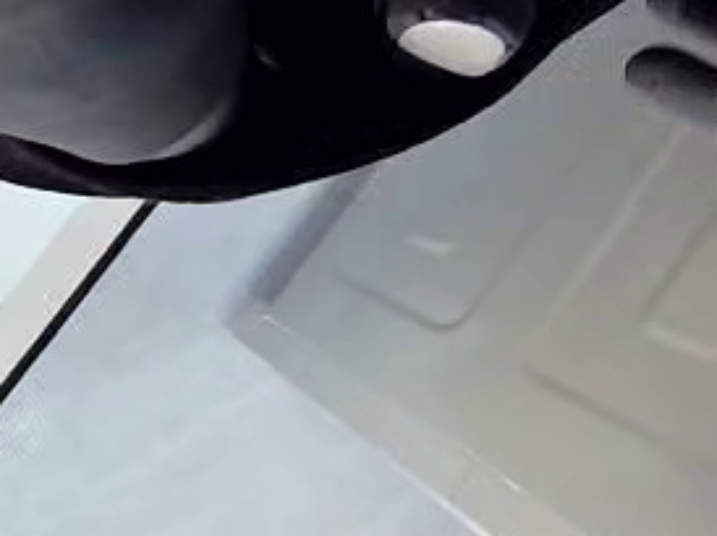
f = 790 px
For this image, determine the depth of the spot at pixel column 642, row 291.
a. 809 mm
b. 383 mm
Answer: b
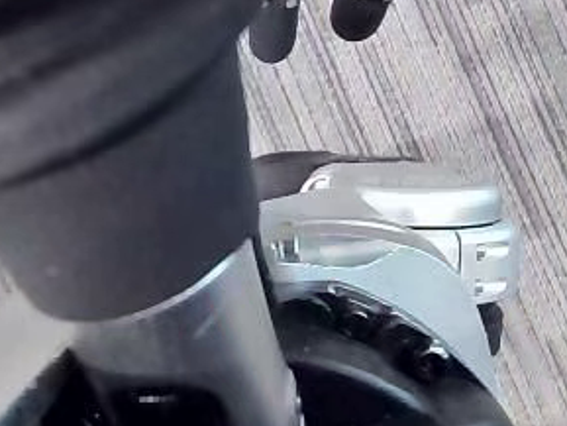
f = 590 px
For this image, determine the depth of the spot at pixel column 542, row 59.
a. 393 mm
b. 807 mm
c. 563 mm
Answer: c
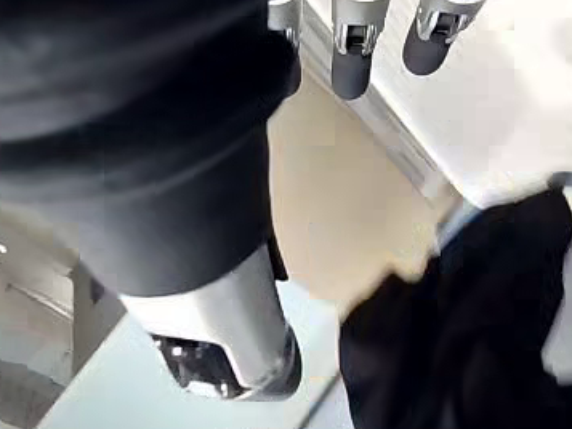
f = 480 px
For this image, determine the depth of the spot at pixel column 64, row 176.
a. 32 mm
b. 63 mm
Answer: b
